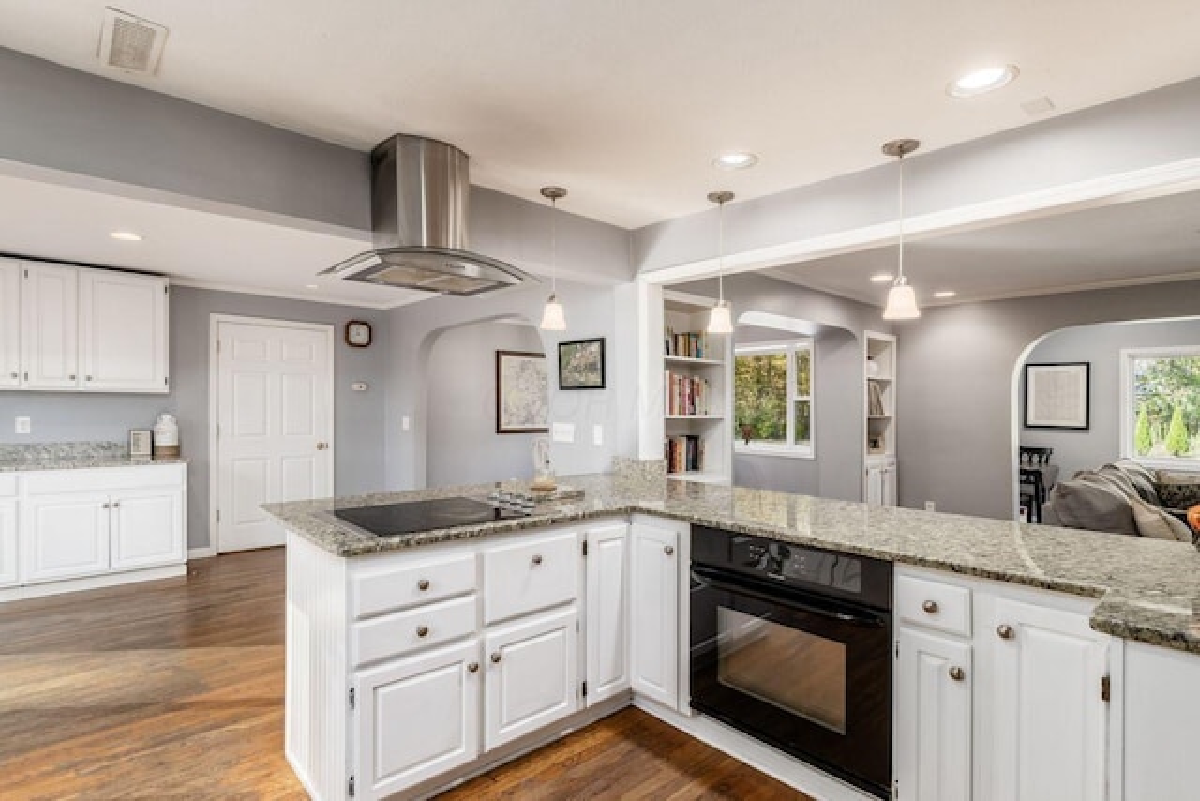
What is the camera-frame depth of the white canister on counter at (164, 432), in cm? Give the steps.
Edges: (166, 412), (165, 458)
True size across the line of sight ~ 35.9 cm
Size in pixels = sqrt((166 - 165)**2 + (458 - 412)**2) = 46 px
Focal length ~ 620 px
Distance from the camera = focal length * true size / size in pixels = 620 * 35.9 / 46 = 483.9 cm
